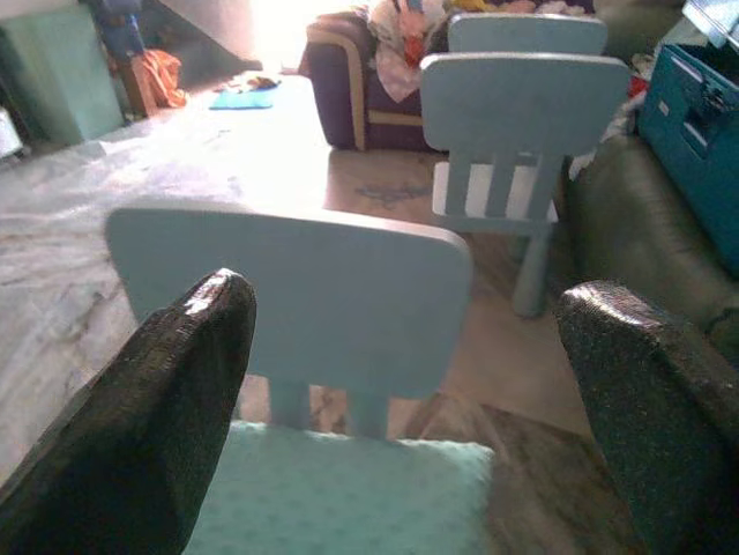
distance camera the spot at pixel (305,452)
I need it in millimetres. Approx. 461 millimetres.
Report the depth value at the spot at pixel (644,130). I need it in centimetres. Approx. 98.6 centimetres.
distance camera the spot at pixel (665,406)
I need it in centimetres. Approx. 6.8 centimetres.
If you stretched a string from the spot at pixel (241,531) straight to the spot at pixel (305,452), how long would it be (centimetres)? Approx. 9.2 centimetres.
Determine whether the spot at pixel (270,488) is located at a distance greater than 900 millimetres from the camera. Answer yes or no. No.
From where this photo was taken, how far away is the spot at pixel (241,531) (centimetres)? Approx. 39.0 centimetres.
